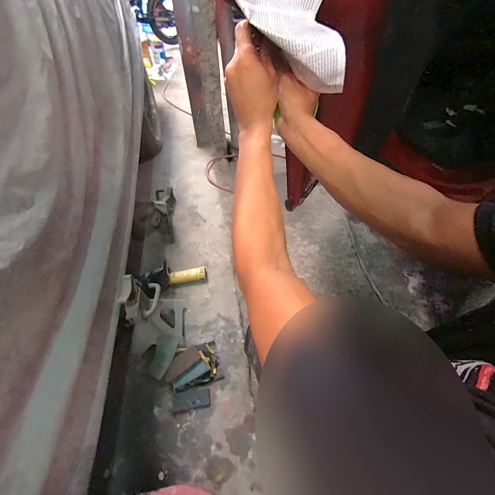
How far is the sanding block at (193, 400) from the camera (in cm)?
66.8
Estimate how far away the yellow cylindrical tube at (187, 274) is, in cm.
92.4
